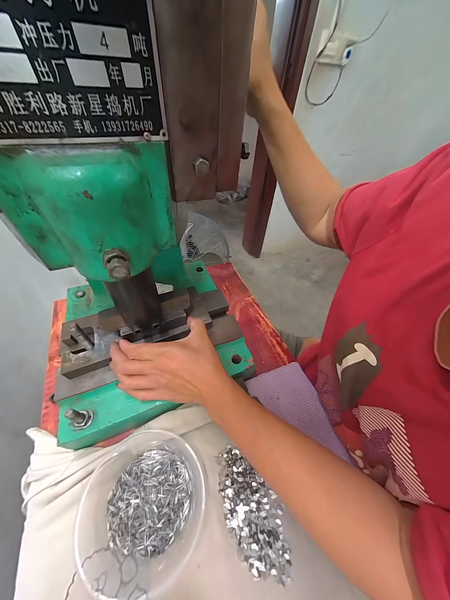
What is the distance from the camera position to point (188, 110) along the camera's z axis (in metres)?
0.137

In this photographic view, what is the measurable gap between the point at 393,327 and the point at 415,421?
0.258 feet

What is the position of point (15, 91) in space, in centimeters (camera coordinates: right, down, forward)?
(-10.3, -10.2, 10.0)

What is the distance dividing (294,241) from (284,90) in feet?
3.203

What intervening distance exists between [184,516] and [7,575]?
0.361 m

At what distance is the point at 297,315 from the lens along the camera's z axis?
4.339 ft

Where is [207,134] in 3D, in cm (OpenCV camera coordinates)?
(-1.3, -12.3, 15.1)

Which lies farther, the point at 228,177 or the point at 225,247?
the point at 225,247

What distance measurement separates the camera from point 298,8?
83.1cm

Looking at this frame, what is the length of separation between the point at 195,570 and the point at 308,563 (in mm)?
118

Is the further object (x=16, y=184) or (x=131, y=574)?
(x=131, y=574)

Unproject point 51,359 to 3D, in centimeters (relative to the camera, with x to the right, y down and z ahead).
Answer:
(-28.9, 10.0, 34.0)

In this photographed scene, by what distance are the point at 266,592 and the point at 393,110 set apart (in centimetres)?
198.4

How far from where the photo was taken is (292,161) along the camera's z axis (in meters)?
0.329

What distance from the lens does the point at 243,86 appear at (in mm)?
139

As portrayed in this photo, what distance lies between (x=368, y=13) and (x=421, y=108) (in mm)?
721

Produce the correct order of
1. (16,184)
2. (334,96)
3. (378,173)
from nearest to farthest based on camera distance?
(16,184)
(334,96)
(378,173)

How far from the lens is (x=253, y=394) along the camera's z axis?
0.320m

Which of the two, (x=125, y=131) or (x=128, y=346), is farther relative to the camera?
(x=128, y=346)

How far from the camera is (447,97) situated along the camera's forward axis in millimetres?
1200

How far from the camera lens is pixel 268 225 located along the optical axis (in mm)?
1595

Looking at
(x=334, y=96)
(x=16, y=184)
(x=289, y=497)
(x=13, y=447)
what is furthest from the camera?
(x=334, y=96)

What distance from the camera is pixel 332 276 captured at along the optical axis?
166.2 cm
